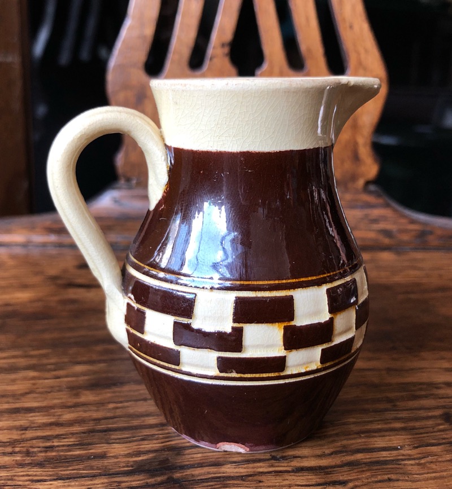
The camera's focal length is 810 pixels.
teleop here, will the jug handle fit between the pads at 0.6 inches open?
A) No B) Yes
Answer: A)
Please estimate the real-world length of the jug handle, taking its longest visible dimension.
A) 1 inch B) 3 inches
Answer: B)
Work out how far the ceramic pitcher is from the camera's viewpoint.
A) 9 inches B) 16 inches
Answer: A)
